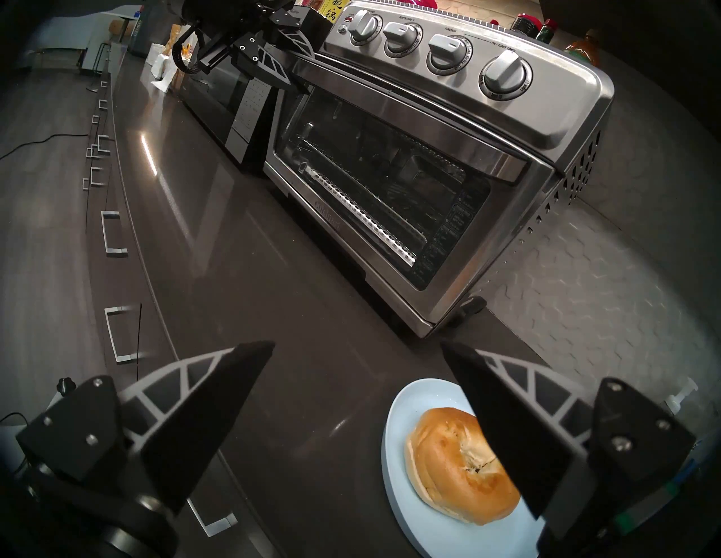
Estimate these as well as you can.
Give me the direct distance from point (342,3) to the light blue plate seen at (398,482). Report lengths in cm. 90.5 centimetres
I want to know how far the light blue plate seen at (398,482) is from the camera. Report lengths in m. 0.178 metres
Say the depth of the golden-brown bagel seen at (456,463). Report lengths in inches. 6.8 inches
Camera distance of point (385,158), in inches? 12.5 inches
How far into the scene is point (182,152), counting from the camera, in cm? 43.8 centimetres
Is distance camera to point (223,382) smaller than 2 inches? no
